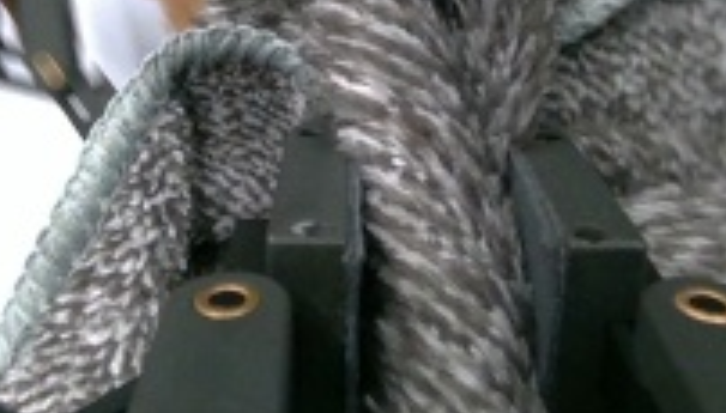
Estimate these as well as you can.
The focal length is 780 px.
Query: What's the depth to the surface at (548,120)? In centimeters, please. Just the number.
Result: 10
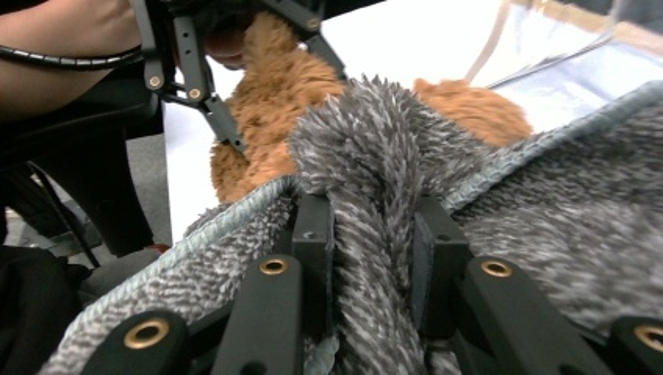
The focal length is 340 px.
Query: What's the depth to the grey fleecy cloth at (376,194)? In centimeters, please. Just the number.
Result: 9
